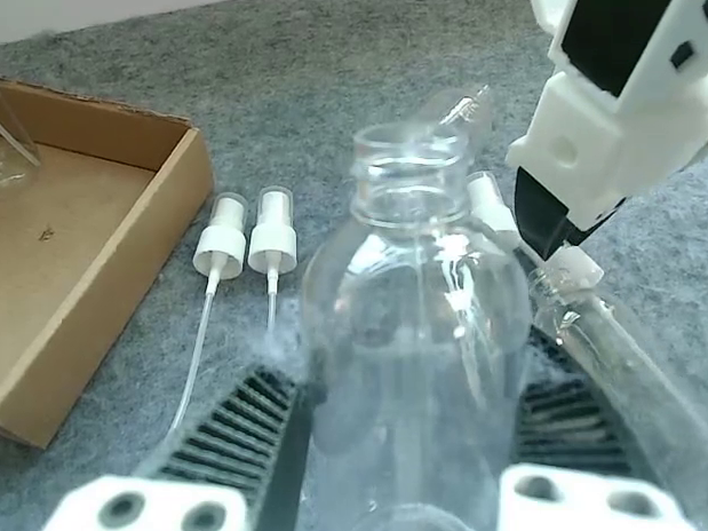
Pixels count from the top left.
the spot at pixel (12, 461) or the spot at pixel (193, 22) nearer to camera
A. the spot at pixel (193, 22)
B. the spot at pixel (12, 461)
B. the spot at pixel (12, 461)
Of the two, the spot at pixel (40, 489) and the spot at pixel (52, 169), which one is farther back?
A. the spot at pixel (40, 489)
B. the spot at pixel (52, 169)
B. the spot at pixel (52, 169)
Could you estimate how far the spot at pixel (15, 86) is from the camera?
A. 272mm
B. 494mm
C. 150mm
A. 272mm
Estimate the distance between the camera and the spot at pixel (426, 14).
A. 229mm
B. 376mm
B. 376mm
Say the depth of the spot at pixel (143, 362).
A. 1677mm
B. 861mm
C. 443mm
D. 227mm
D. 227mm
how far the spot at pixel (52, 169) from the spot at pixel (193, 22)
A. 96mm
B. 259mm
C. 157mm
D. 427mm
C. 157mm
